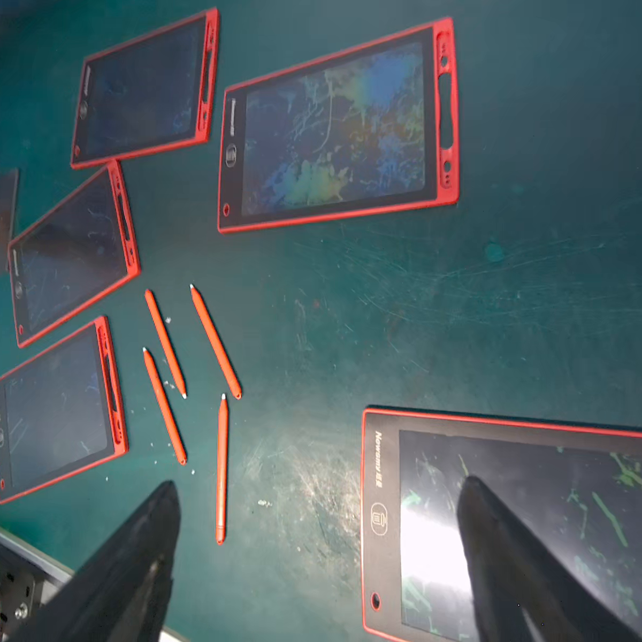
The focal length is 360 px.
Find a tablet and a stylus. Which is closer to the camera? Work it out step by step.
Tablet: at (58, 418), depth ≈ 42.3 cm
Stylus: at (147, 357), depth ≈ 37.7 cm
Comparison: 37.7 < 42.3
Closer: stylus
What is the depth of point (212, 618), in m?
0.31
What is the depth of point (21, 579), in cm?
39.9
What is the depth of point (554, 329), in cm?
23.8
